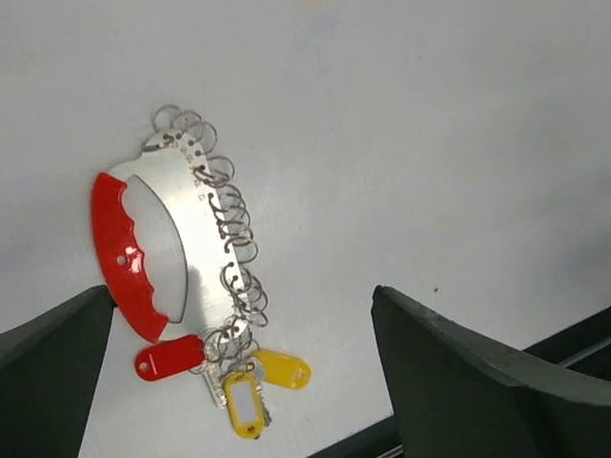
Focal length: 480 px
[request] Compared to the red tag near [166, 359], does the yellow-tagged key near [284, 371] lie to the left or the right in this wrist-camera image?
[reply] right
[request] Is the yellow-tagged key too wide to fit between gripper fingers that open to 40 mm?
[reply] no
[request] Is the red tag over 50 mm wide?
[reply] no
